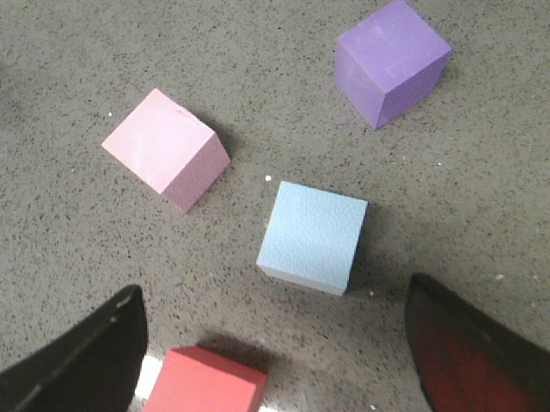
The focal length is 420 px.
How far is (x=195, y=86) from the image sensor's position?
0.387 m

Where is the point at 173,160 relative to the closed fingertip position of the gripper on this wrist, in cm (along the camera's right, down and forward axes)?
(-7.4, -5.7, 18.5)

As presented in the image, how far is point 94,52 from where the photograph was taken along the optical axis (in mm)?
410

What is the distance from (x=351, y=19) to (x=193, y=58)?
0.492 ft

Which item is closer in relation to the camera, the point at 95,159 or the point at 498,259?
the point at 498,259

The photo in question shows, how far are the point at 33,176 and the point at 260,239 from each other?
211 millimetres

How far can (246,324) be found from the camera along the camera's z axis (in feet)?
1.054

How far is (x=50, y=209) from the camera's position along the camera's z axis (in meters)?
0.367

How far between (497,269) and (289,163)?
0.583ft

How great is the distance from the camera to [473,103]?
356 millimetres

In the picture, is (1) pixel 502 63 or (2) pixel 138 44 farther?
(2) pixel 138 44

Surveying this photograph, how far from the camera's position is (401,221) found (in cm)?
33.3

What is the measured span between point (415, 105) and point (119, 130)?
240 millimetres

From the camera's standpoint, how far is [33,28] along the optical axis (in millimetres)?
426

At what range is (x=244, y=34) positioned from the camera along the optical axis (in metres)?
0.399

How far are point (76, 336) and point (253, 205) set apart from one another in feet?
0.866

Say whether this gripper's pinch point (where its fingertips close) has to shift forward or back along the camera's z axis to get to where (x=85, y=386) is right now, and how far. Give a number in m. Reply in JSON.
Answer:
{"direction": "back", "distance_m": 0.035}

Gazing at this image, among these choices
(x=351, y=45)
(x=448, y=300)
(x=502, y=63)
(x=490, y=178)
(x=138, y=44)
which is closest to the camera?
(x=448, y=300)

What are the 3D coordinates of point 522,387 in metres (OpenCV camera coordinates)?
(0.039, 0.030, 0.066)

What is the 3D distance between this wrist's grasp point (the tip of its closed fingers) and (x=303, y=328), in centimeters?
21.2

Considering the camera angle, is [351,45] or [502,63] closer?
[351,45]

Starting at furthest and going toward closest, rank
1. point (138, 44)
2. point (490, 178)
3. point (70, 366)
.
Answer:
1. point (138, 44)
2. point (490, 178)
3. point (70, 366)

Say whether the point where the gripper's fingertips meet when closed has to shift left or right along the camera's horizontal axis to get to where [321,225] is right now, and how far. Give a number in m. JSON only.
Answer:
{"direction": "right", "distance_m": 0.029}

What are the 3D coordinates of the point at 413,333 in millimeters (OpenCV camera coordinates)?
(37, 36, 111)

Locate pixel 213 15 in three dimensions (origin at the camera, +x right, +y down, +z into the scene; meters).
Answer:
(-0.056, -0.174, 0.409)

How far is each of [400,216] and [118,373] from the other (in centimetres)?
27.6

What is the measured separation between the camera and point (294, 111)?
1.215ft
